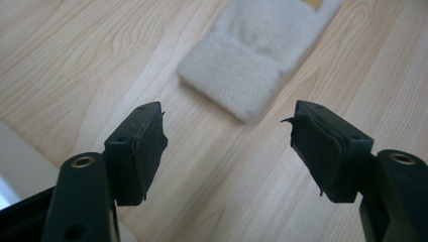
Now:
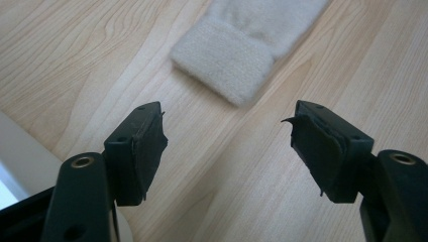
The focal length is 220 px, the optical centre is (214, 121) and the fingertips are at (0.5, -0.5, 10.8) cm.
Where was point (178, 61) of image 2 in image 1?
[185, 77]
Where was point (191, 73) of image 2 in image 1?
[198, 89]
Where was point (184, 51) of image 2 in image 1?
[191, 67]
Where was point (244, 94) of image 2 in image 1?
[252, 110]
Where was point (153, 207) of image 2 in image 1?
[163, 224]
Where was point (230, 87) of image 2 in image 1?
[237, 103]
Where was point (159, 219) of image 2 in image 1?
[169, 237]
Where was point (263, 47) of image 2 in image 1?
[270, 63]
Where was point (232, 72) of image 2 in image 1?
[240, 88]
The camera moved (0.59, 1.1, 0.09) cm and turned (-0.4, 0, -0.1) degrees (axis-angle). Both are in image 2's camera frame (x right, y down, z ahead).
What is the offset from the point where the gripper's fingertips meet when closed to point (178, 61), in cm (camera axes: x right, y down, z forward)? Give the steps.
Same point in image 1: (185, 77)
Lens distortion: small
Without the rotation = (185, 77) rotated by (0.4, 0, 0.1) degrees = (185, 75)
Shift in y = 75 − 61 = 14 px
Pixels from centre = 75 − 121 = -46 px
Depth = (focal length × move down − pixels from centre × move ahead) ÷ shift = (220 × 1.1 − (-46) × 0.09) ÷ 14 = (242 − (-4.14)) ÷ 14 = 246.14 ÷ 14 = 17.6 cm
Right of the camera = (x − centre x) × depth ÷ focal length = (178 − 214) × 17.6 ÷ 220 = -2.9 cm
Down from the camera = (y − centre y) × depth ÷ focal length = (61 − 121) × 17.6 ÷ 220 = -4.8 cm
Offset = (right, down, depth) − fingertips = (-2.9, -4.8, 17.6) − (0.5, -0.5, 10.8) = (-3.4, -4.3, 6.8) cm
Would closing now pinch that exact spot? no
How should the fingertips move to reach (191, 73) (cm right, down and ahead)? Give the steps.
Same point in image 1: (198, 89)
Lens distortion: small
Without the rotation = (198, 89) rotated by (0.4, 0, 0.1) degrees = (198, 87)
Shift in y = 87 − 73 = 14 px
Pixels from centre = 87 − 121 = -34 px
Depth = (focal length × move down − pixels from centre × move ahead) ÷ shift = (220 × 1.1 − (-34) × 0.09) ÷ 14 = (242 − (-3.06)) ÷ 14 = 245.06 ÷ 14 = 17.5 cm
Right of the camera = (x − centre x) × depth ÷ focal length = (191 − 214) × 17.5 ÷ 220 = -1.8 cm
Down from the camera = (y − centre y) × depth ÷ focal length = (73 − 121) × 17.5 ÷ 220 = -3.8 cm
Offset = (right, down, depth) − fingertips = (-1.8, -3.8, 17.5) − (0.5, -0.5, 10.8) = (-2.3, -3.3, 6.7) cm
Would closing now pinch that exact spot? no
